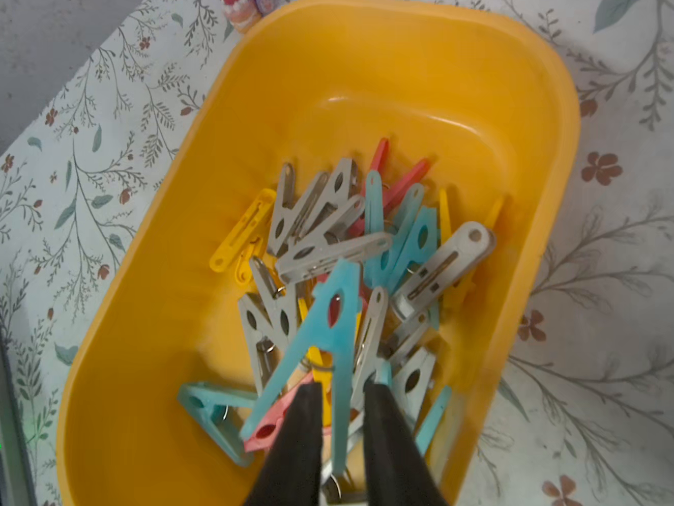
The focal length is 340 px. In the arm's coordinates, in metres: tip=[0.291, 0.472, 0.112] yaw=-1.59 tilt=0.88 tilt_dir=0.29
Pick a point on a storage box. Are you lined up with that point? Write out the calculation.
Storage box: pixel (385, 87)
Going straight down, the gripper lands at: (343, 407)
Error right in the picture ≈ 0.003 m
Error up in the picture ≈ 0.150 m
Picture right, in the arm's axes = (cos(yaw), sin(yaw)) = (cos(-1.59), sin(-1.59)) = (-0.019, -1.000)
Picture up, in the arm's axes = (-sin(yaw), cos(yaw)) = (1.000, -0.019)
Move = error right × picture right + error up × picture up = 0.003 × (-0.019, -1.000) + 0.150 × (1.000, -0.019) = (0.150, -0.006) m
Target = tip + move = (0.291, 0.472) + (0.150, -0.006) = (0.441, 0.466) m
Length of the move = √(0.150² + (-0.006)²) = 0.150 m
Lined up (within 0.02 m)? 0.150 ≥ 0.02, so no
